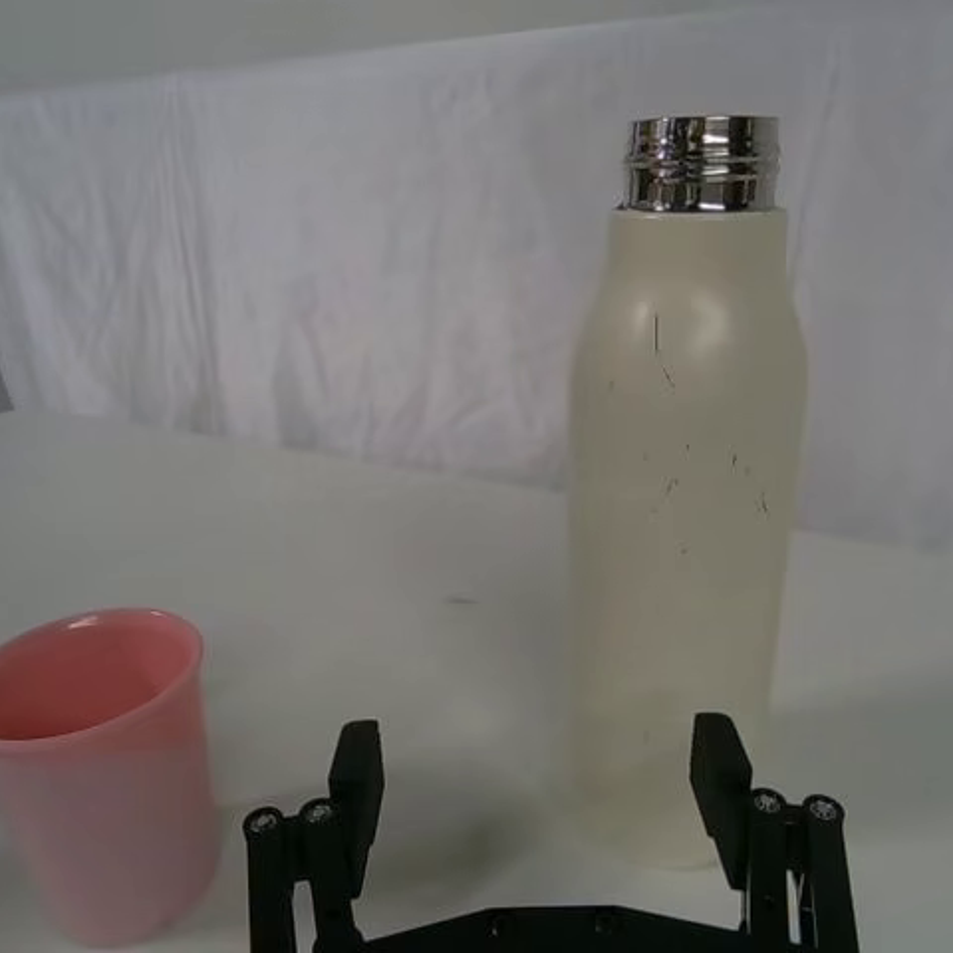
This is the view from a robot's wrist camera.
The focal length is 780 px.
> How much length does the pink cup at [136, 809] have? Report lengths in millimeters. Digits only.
99
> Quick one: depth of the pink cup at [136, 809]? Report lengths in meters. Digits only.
0.216
